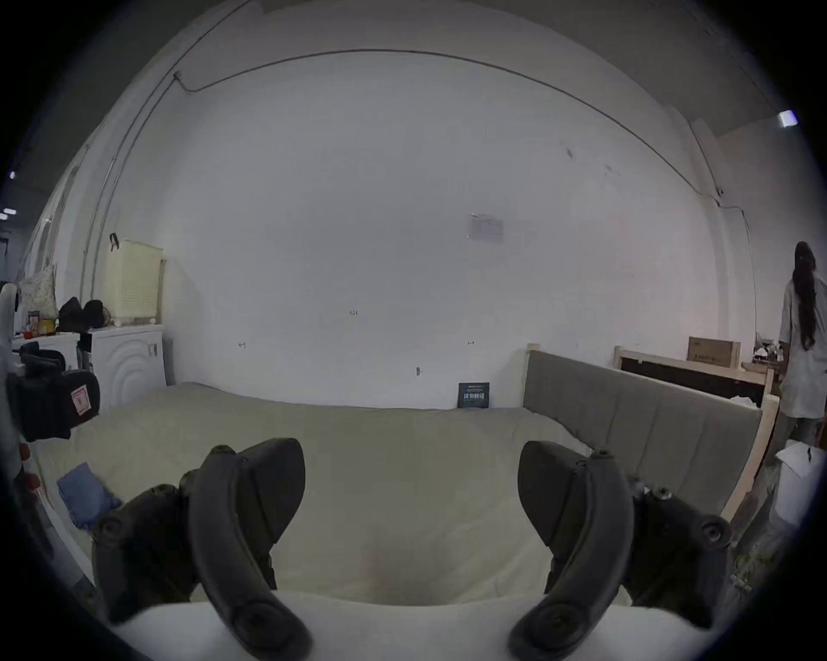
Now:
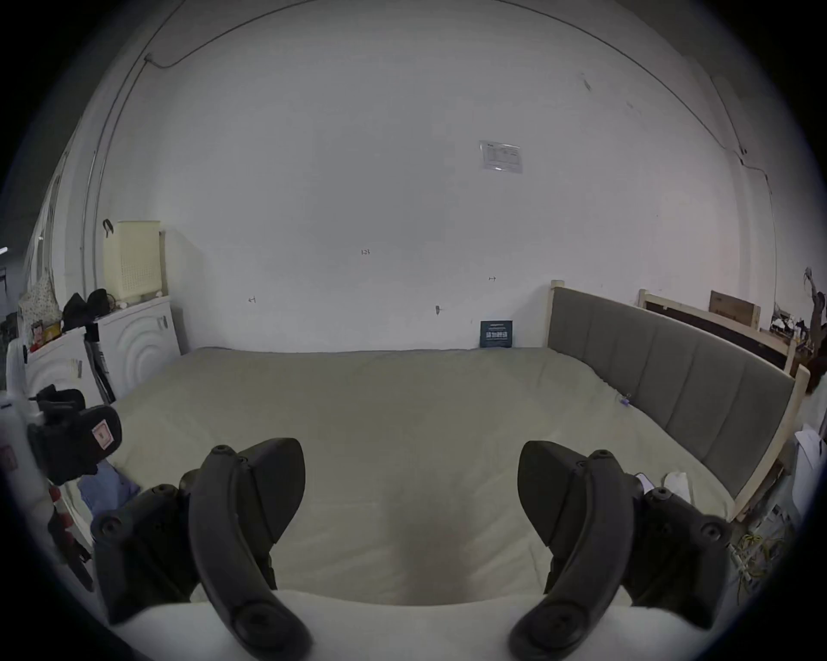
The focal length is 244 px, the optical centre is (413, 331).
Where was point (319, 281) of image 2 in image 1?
[309, 335]
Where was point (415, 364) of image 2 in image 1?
[395, 421]
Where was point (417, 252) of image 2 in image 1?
[402, 316]
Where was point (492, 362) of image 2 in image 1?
[469, 420]
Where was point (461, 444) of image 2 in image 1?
[436, 494]
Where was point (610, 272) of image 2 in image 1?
[585, 333]
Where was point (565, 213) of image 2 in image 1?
[542, 280]
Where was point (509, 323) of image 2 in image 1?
[486, 385]
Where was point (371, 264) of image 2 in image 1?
[359, 324]
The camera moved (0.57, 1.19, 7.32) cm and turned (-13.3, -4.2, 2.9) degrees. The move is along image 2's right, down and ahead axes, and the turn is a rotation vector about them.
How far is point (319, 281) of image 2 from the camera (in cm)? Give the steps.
Same point in image 1: (309, 335)
Lens distortion: small
With the camera's turn undone = (309, 335) rotated by (13.3, 4.2, -2.9) degrees = (327, 283)
Shift in x = 327 - 319 = 8 px, too small to triangulate
Depth by eye ≈ 111.8 cm
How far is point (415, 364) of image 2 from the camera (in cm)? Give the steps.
Same point in image 1: (395, 421)
Lens distortion: small
With the camera's turn undone = (395, 421) rotated by (13.3, 4.2, -2.9) degrees = (416, 361)
Shift in y = 361 - 364 = -3 px, too small to triangulate
Depth by eye ≈ 99.9 cm
